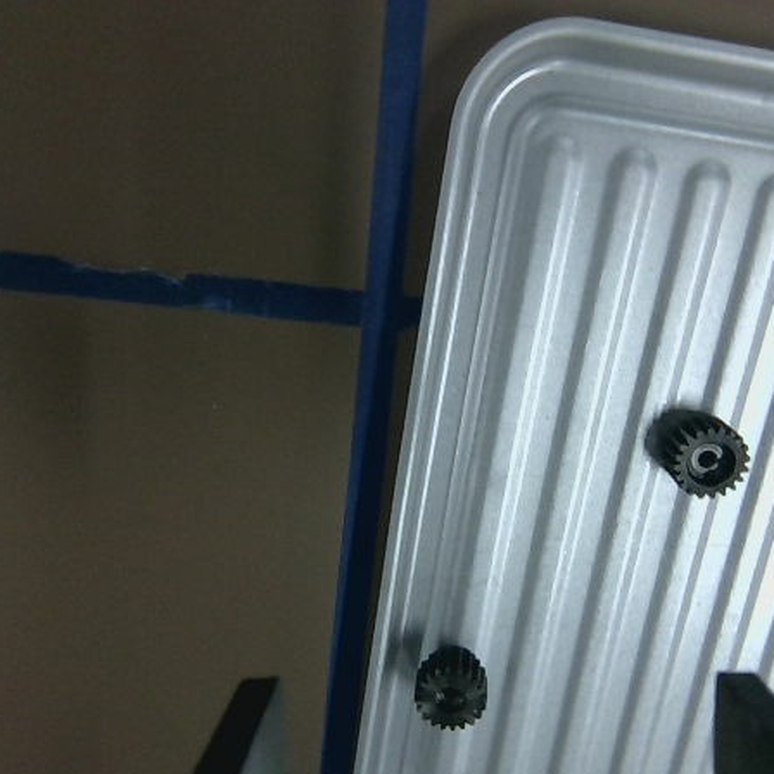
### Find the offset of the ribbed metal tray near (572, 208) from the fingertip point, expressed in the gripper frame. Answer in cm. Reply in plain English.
To get to the ribbed metal tray near (572, 208): 2.4 cm right, 10.5 cm up and 6.4 cm forward.

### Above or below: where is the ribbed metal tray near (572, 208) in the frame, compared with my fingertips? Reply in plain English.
The ribbed metal tray near (572, 208) appears above the fingertips in the frame.

